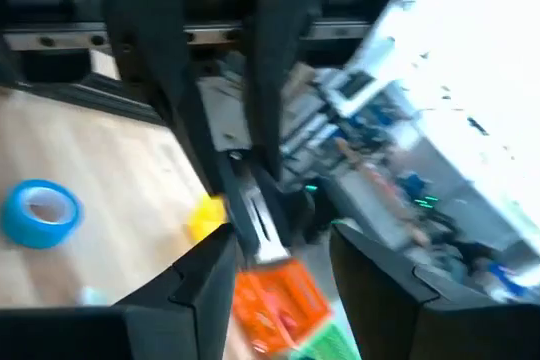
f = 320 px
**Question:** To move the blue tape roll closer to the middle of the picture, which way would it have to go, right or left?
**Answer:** right

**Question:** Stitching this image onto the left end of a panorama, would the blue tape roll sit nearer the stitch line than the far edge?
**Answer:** no

